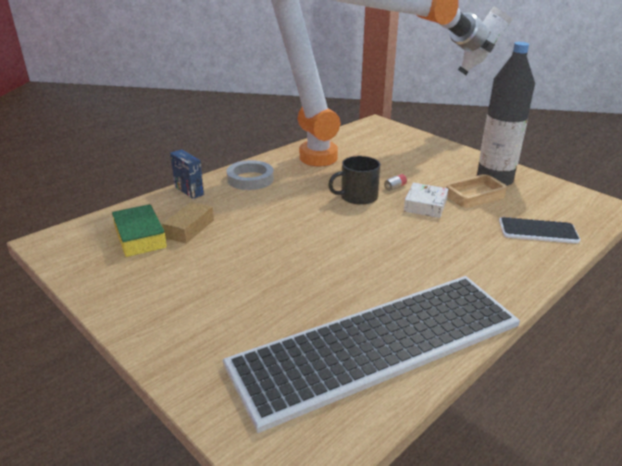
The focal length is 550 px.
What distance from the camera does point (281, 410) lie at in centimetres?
69.4

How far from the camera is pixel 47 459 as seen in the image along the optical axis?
4.803ft

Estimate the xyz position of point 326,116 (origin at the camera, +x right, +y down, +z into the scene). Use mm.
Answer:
(35, -271, 1274)

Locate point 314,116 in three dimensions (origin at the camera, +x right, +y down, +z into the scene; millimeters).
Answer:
(8, -269, 1276)

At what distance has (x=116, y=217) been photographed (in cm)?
105.1

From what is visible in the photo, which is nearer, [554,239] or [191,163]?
[554,239]

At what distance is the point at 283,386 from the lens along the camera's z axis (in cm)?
72.3

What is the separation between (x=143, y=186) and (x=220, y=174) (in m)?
1.604

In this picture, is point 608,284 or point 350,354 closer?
point 350,354

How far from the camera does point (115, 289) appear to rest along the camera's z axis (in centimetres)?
92.6

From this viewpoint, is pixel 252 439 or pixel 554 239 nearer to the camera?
pixel 252 439

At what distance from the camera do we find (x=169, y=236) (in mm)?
1051

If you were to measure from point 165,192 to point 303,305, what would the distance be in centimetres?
49.0

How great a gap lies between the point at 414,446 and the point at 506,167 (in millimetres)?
787

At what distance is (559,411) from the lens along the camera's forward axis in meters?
1.571

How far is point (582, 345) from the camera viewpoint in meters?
1.804

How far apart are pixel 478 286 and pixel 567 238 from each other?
0.839ft
